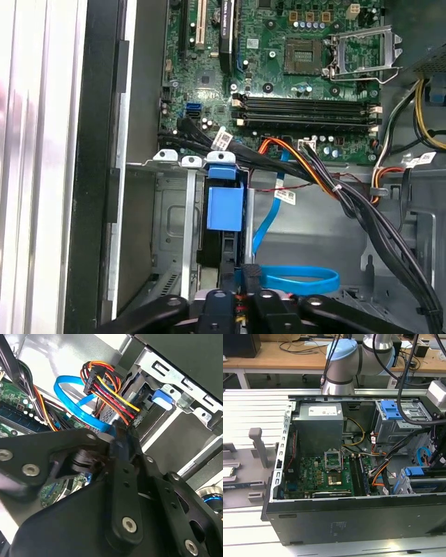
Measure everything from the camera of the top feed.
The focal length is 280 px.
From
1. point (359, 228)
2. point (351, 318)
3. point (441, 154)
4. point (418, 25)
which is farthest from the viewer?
point (359, 228)

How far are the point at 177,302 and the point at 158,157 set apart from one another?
8.7 cm

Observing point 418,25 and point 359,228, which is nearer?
point 418,25

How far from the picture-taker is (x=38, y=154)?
13.24 inches

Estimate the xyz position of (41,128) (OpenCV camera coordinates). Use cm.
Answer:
(-22.2, -5.2, 33.8)

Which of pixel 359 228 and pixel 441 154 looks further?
pixel 359 228

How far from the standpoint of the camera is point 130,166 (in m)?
0.170

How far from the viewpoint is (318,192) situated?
32.2cm

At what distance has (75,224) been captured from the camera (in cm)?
15.3

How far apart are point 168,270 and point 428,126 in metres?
0.341

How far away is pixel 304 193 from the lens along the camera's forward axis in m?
0.322

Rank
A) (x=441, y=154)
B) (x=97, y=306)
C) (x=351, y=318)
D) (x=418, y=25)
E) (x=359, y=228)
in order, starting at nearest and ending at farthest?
(x=351, y=318) → (x=97, y=306) → (x=441, y=154) → (x=418, y=25) → (x=359, y=228)

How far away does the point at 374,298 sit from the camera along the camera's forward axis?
0.299 meters

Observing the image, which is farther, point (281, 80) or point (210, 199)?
point (281, 80)

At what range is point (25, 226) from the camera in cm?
33.3

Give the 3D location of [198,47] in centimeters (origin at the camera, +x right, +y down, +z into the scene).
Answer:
(-2.5, -13.8, 30.9)

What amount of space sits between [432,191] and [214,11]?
281mm

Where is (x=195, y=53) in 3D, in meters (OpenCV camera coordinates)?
(-0.029, -0.133, 0.314)

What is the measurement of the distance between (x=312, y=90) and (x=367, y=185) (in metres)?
0.123

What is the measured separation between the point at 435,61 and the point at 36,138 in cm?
43.9

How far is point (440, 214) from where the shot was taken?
210 millimetres

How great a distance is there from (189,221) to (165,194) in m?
0.159

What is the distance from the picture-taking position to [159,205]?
1.059ft
